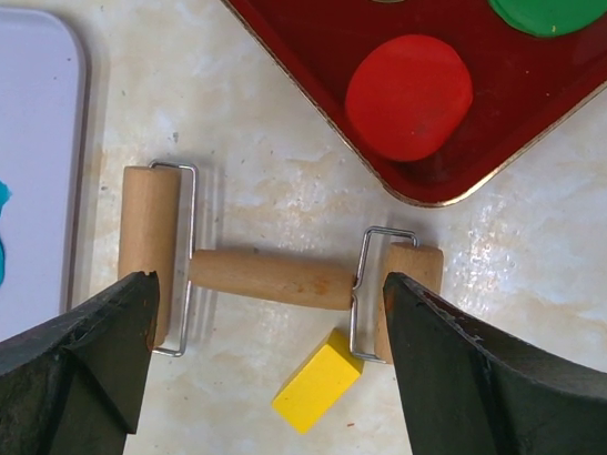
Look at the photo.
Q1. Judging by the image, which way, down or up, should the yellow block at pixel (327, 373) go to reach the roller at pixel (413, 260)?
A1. Up.

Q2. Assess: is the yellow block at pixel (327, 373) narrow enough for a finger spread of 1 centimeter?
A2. No.

